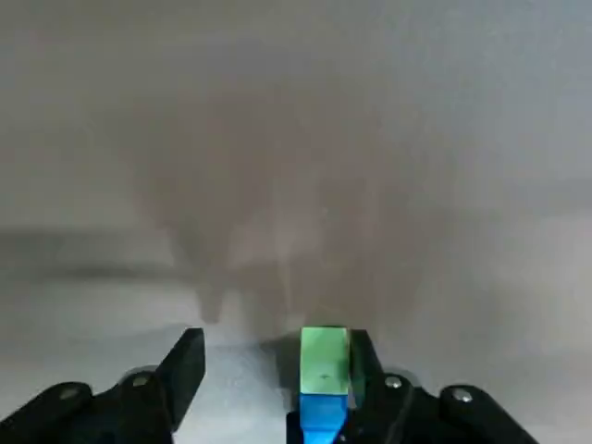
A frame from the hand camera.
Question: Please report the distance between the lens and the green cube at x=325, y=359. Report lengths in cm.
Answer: 15.1 cm

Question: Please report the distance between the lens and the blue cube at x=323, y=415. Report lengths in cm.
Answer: 14.8 cm

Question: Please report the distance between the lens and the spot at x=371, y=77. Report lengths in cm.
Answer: 12.0 cm

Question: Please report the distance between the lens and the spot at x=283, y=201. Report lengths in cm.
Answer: 13.6 cm

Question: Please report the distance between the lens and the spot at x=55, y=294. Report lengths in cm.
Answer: 15.5 cm

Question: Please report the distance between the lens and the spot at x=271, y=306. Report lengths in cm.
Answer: 15.3 cm

